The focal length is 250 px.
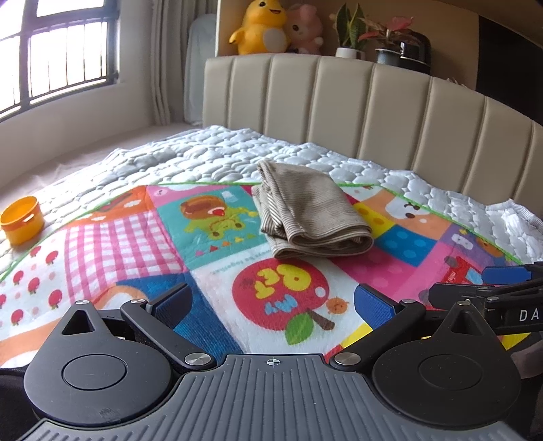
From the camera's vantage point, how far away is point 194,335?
0.803 feet

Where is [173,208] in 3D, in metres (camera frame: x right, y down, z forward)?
(-0.191, -0.032, 0.470)

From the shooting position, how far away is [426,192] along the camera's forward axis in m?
0.617

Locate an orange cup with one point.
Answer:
(22, 221)

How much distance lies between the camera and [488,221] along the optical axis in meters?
0.519

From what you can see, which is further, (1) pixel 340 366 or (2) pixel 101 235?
(2) pixel 101 235

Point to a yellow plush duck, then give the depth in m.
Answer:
(261,26), 0.916 m

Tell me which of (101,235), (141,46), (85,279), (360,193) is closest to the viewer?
(85,279)

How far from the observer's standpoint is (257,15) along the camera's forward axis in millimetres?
877

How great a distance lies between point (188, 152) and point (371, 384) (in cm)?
80.5

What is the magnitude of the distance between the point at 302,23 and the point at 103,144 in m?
1.339

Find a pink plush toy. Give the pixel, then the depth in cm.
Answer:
(305, 29), 104.3 cm

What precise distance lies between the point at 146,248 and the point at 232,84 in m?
0.840

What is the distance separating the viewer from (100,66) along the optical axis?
3.800 ft

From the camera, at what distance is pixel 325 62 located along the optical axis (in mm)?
715

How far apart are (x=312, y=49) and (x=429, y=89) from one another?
780 millimetres

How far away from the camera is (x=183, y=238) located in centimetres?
40.1

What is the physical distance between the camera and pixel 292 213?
0.379m

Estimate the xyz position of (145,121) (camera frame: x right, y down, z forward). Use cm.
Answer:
(-91.4, -74.0, 156.2)

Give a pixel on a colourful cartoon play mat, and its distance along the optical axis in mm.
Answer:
(142,244), 368 mm

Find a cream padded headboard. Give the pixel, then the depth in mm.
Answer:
(339,101), 743 mm

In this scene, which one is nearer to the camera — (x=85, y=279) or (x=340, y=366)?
(x=340, y=366)
